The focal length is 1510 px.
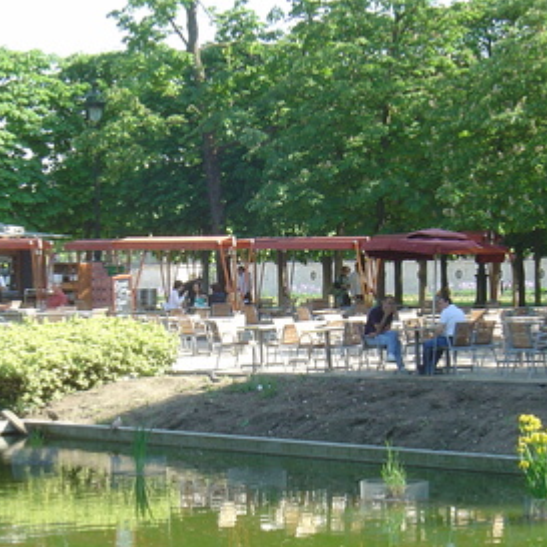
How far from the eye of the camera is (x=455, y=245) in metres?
31.3

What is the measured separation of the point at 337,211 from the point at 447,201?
4.24m

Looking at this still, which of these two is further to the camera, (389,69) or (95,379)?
(389,69)

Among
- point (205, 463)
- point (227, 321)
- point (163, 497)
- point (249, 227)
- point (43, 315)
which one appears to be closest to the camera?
point (163, 497)

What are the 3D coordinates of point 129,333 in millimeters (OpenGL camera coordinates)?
(-2042, -850, -21303)

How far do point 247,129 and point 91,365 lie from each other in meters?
23.3

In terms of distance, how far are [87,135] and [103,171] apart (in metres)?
3.49

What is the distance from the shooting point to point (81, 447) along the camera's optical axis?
699 inches

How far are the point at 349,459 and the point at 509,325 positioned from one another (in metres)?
4.23

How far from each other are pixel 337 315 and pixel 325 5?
12631 mm

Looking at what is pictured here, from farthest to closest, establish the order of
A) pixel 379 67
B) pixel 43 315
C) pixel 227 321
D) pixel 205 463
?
pixel 379 67 → pixel 43 315 → pixel 227 321 → pixel 205 463

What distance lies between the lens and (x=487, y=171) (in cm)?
3264

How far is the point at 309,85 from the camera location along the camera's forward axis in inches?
1484

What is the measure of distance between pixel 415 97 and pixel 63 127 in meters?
17.7

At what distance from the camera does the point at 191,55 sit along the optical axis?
149 ft

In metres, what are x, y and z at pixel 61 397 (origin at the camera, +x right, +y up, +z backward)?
(-2.83, -1.65, -19.98)

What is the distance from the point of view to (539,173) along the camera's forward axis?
31.2 meters

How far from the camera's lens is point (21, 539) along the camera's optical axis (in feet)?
37.3

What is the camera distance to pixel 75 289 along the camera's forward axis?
3951cm

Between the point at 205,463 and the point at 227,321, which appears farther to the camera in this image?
the point at 227,321

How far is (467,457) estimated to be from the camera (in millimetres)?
15014

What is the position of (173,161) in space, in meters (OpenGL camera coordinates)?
(-3.22, 3.60, -48.60)
